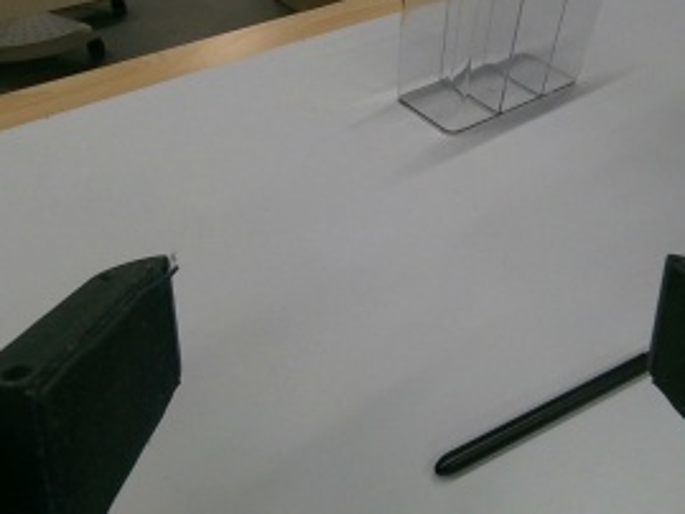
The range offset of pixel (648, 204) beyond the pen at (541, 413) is nine centimetres.
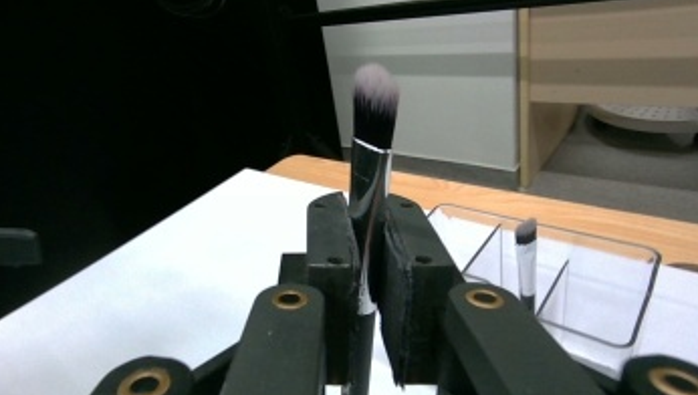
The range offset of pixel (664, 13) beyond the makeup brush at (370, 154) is one hundred five centimetres.
